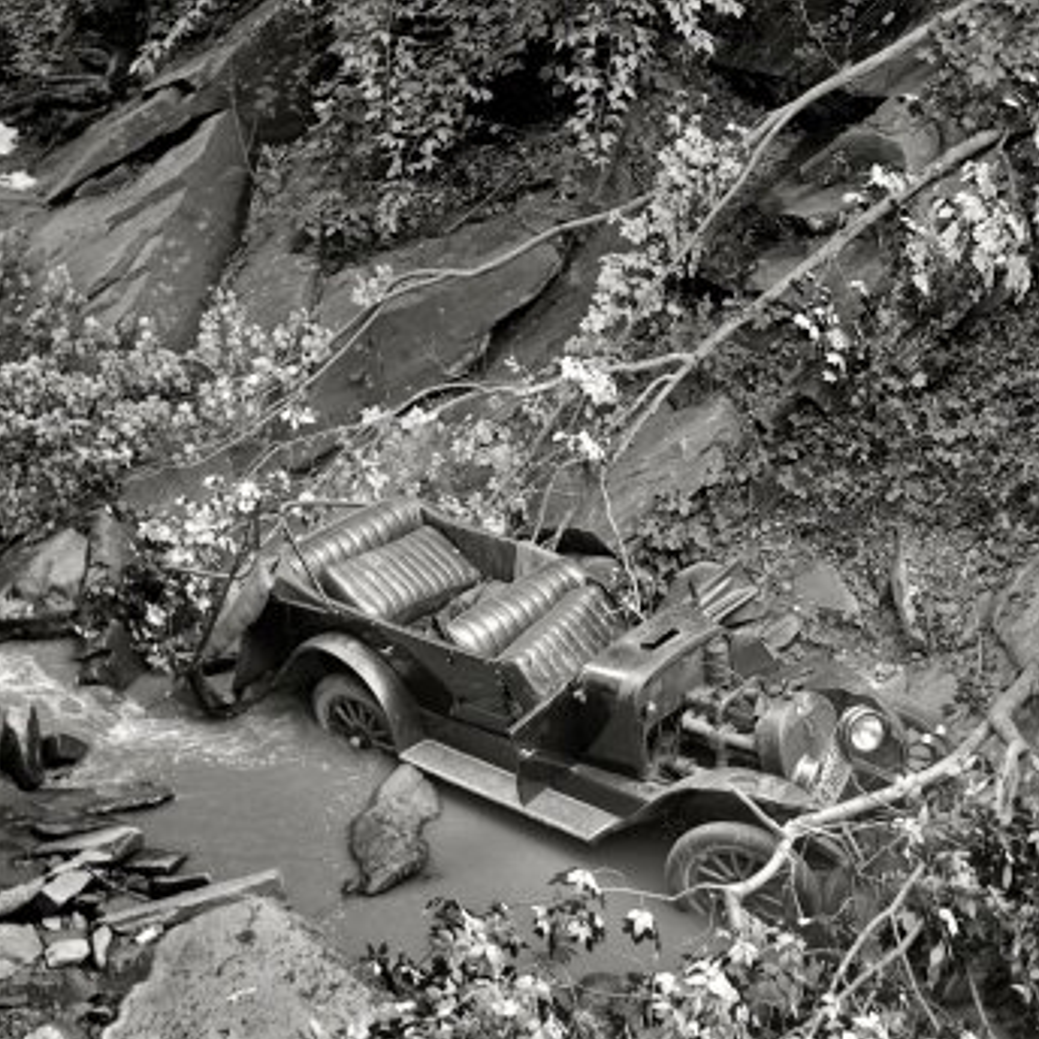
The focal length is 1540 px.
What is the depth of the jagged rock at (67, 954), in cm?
756.4
